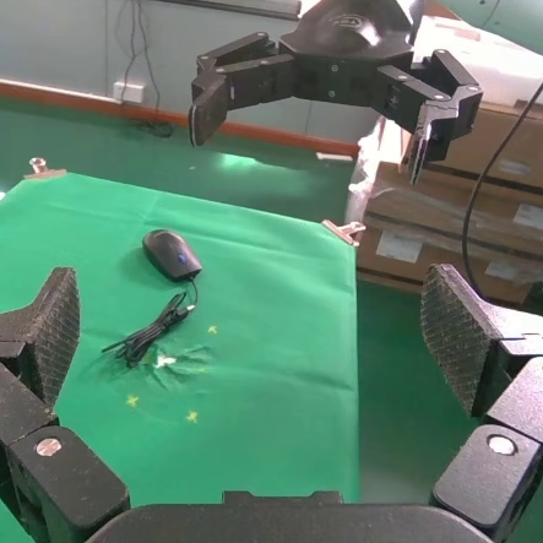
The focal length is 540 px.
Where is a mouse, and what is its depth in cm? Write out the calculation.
Position in the image: (170, 254)
Edges: (156, 268), (187, 241)
Size in pixels = √((187 − 156)² + (268 − 241)²) = 41 px
Actual size ≈ 6.2 cm
Distance from the camera = focal length × actual size ÷ size in pixels = 540 × 6.2 ÷ 41 = 81.7 cm
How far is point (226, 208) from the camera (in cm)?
92.4
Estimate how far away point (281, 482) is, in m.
0.51
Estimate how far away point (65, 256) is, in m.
0.78
